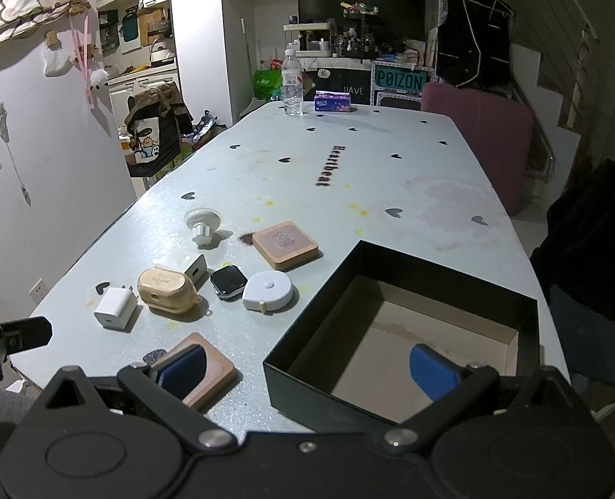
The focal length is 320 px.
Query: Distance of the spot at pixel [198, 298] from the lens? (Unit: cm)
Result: About 33.8 centimetres.
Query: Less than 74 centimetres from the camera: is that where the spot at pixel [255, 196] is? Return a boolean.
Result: True
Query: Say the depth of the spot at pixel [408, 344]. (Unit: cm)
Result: About 29.5 centimetres.
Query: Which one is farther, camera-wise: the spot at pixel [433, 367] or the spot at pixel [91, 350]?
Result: The spot at pixel [91, 350].
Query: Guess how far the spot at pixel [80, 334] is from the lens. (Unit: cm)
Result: About 30.7 centimetres.
